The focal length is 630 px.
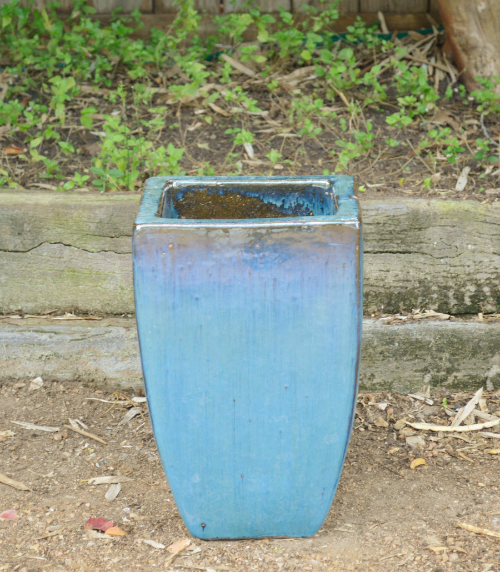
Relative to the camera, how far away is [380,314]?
2521 millimetres

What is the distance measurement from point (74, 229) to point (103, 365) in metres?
0.56

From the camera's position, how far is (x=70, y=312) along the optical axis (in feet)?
8.49

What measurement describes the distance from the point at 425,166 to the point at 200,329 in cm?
198

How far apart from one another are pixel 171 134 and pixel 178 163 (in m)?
0.30

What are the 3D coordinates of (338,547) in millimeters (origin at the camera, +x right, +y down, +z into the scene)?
(232, 689, 1654)

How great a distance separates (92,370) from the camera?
8.04ft

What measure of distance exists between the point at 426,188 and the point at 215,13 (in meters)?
1.76

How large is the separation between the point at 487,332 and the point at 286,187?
3.69 feet

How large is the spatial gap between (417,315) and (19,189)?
1.76 m

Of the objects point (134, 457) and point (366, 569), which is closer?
point (366, 569)

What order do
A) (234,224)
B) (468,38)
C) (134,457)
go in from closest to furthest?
1. (234,224)
2. (134,457)
3. (468,38)

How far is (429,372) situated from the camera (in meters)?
2.41

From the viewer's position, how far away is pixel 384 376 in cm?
241

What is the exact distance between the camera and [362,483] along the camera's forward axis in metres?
1.96

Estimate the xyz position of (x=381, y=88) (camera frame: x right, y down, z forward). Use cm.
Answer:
(70, -105, 333)

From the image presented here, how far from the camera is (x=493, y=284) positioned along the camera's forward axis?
2488 mm

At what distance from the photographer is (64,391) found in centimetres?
242

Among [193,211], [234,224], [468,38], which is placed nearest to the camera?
[234,224]

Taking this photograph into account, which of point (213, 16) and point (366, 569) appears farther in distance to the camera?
point (213, 16)

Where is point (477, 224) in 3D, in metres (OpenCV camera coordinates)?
(0.89, -0.24, 2.47)

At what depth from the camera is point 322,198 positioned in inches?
66.4

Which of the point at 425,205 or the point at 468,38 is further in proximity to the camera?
the point at 468,38
